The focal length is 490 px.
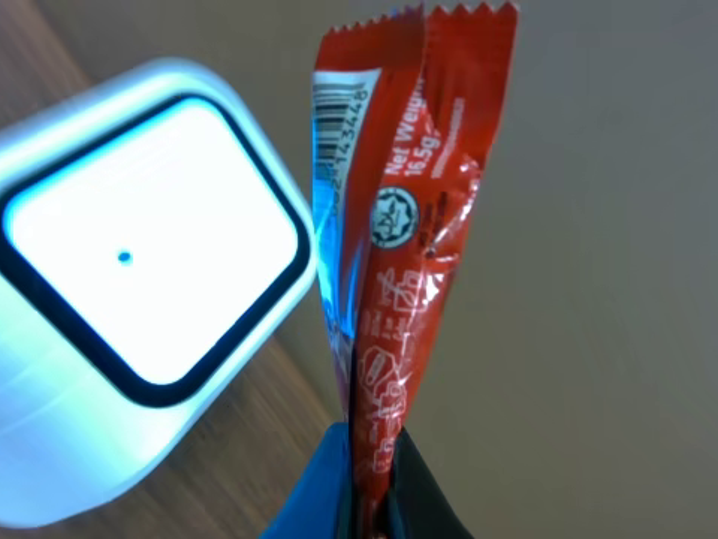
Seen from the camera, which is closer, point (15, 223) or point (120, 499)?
point (15, 223)

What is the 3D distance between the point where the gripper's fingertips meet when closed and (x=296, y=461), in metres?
0.203

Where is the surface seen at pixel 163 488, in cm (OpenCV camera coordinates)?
(-8.2, 9.2, 20.4)

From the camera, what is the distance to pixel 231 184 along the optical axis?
16.9 centimetres

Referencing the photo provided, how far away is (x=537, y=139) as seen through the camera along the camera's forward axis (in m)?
0.204

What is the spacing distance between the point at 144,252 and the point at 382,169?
0.101 meters

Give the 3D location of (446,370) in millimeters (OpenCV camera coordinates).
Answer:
(51, 58, 279)

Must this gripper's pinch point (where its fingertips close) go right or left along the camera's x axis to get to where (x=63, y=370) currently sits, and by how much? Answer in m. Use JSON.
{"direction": "left", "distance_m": 0.077}

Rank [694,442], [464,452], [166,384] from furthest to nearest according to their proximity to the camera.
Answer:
[464,452], [694,442], [166,384]

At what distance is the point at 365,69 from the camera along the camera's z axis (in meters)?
0.071

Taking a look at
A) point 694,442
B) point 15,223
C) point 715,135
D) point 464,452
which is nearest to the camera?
point 15,223

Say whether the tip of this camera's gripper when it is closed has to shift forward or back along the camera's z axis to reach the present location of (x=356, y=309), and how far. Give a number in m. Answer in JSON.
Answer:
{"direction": "back", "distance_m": 0.025}

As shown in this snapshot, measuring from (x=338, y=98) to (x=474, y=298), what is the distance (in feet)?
0.632

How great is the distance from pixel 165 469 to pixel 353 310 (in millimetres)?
179

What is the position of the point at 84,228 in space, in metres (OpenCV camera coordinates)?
(-0.075, -0.011, 0.133)

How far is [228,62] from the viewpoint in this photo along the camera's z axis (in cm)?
21.8

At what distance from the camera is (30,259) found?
12.3cm

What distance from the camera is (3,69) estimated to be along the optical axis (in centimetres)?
20.2

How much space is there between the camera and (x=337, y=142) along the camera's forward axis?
0.240 feet

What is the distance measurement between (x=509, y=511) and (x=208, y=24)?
340 millimetres

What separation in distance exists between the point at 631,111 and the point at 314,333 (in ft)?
0.647

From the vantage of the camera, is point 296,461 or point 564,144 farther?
point 296,461

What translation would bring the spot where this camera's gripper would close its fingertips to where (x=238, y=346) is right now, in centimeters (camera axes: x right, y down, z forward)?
(-4.2, -0.9, 7.0)

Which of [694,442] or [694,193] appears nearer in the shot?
[694,193]

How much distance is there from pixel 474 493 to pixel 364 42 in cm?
32.6

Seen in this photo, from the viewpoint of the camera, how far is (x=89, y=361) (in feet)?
0.423

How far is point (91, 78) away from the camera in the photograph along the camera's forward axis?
0.236m
